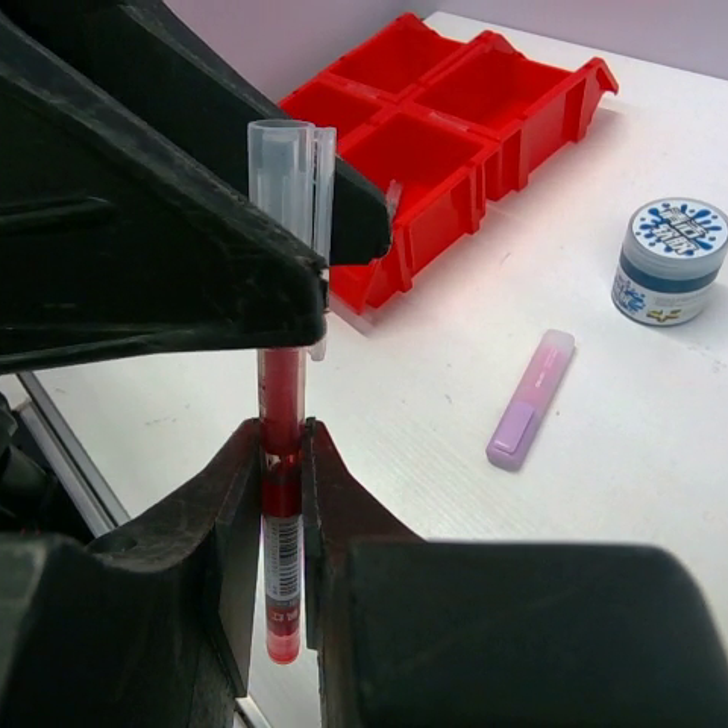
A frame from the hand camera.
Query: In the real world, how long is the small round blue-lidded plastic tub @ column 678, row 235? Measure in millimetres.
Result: Roughly 91mm.
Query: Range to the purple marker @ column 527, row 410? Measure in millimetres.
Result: Roughly 414mm.
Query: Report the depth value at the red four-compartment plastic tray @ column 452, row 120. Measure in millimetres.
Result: Roughly 521mm.
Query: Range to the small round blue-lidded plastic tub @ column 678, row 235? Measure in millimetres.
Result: Roughly 402mm.
